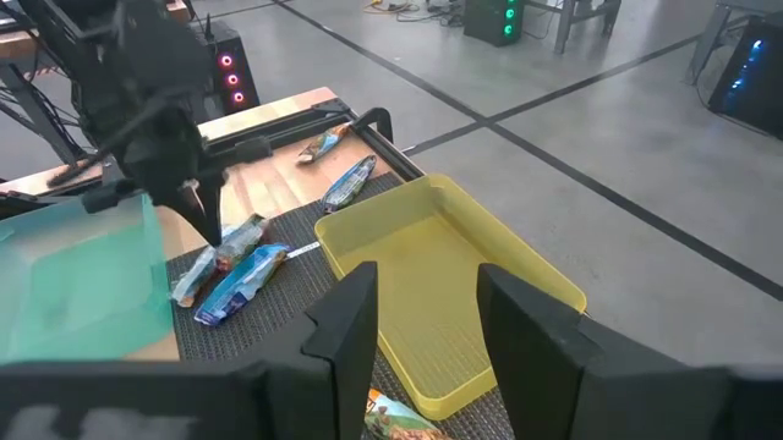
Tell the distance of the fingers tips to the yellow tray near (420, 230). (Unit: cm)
42.8 cm

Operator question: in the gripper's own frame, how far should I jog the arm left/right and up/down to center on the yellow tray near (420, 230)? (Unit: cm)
right 2.8 cm, then down 14.9 cm

